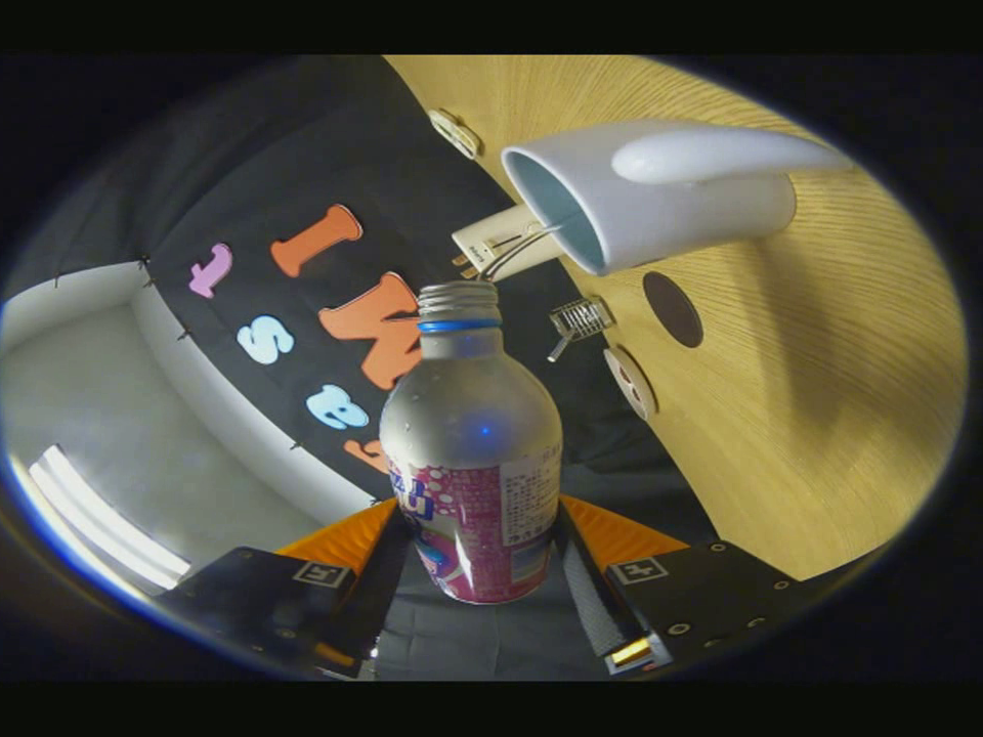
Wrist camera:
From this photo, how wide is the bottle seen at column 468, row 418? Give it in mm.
58 millimeters
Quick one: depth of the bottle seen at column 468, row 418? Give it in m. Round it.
0.10 meters
